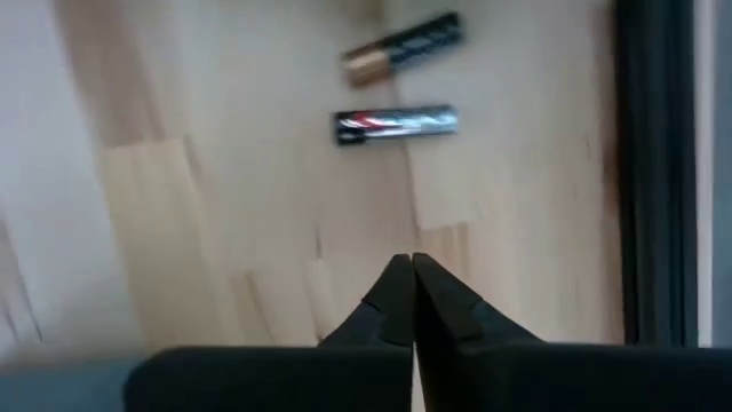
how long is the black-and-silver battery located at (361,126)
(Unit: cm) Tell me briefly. I'd say 4.9 centimeters.
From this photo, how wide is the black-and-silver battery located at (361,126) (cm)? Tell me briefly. Somewhere near 1.1 centimeters.
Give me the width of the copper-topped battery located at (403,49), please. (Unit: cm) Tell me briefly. About 1.2 centimeters.
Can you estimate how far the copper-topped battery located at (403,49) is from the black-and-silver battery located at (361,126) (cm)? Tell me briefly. Best guess: 3.3 centimeters.
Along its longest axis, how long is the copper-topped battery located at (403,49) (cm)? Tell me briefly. 4.8 centimeters.
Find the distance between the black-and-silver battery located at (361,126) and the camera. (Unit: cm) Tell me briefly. Around 14.6 centimeters.
